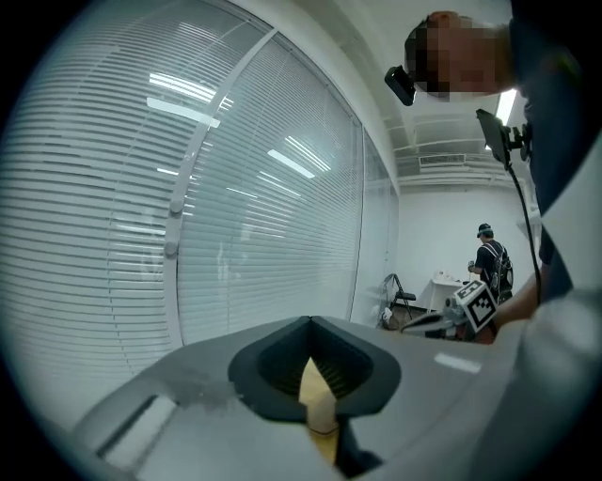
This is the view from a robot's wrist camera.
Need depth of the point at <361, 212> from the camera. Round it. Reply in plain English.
The point at <361, 212> lies at roughly 111 cm from the camera.

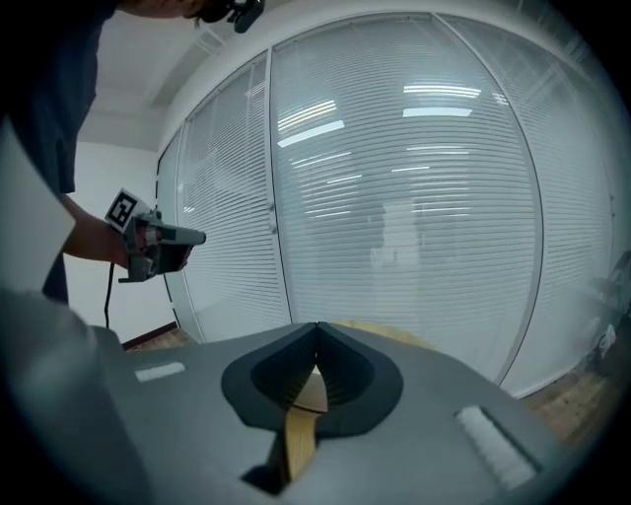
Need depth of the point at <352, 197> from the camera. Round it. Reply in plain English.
The point at <352, 197> lies at roughly 50 cm from the camera.

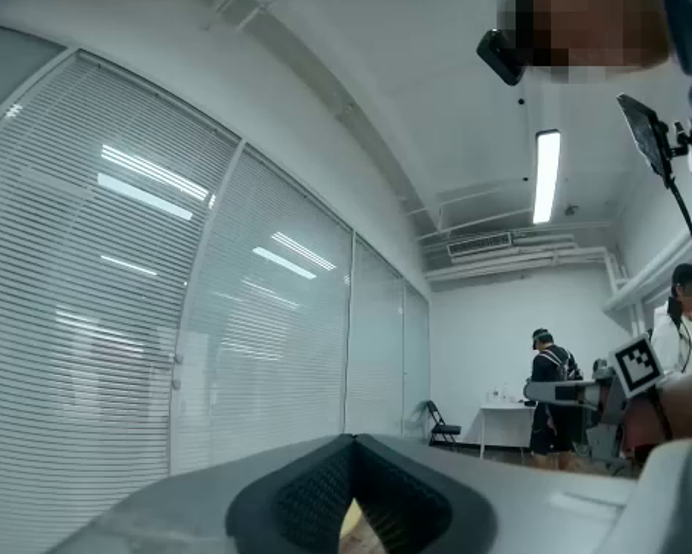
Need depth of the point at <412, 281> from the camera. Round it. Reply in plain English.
The point at <412, 281> lies at roughly 309 cm from the camera.

